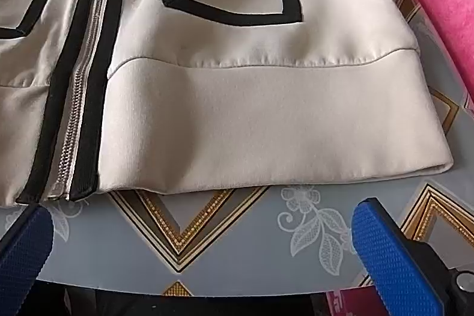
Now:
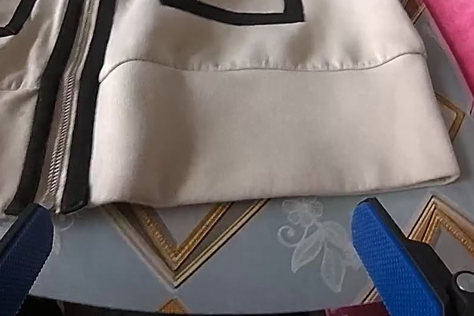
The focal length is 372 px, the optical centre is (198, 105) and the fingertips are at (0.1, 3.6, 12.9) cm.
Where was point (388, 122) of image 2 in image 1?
[383, 115]
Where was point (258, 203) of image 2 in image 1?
[258, 191]
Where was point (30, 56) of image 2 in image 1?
[40, 55]
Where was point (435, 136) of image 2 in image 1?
[429, 128]
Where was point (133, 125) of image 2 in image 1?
[138, 119]
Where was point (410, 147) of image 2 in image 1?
[404, 138]
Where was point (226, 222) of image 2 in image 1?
[228, 208]
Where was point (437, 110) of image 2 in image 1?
[430, 103]
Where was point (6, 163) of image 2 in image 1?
[18, 154]
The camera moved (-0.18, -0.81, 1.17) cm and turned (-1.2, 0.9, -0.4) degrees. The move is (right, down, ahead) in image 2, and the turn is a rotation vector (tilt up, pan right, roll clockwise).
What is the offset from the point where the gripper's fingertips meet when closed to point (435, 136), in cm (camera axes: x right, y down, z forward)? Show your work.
Same point in image 1: (429, 128)
Lens distortion: too large to triangulate
Depth ≈ 18.4 cm
Right of the camera ≈ 13.8 cm
Down from the camera ≈ 1.8 cm
Offset = (right, down, depth) - fingertips = (13.8, 1.8, 18.4) - (0.1, 3.6, 12.9) = (13.7, -1.8, 5.5) cm
If I closed now, would that point be between the fingertips? no
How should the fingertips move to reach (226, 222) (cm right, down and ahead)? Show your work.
Same point in image 1: (228, 208)
Lens distortion: too large to triangulate
Depth ≈ 18.0 cm
Right of the camera ≈ 1.4 cm
Down from the camera ≈ 5.9 cm
Offset = (right, down, depth) - fingertips = (1.4, 5.9, 18.0) - (0.1, 3.6, 12.9) = (1.3, 2.3, 5.1) cm
If I closed now, would that point be between the fingertips? no
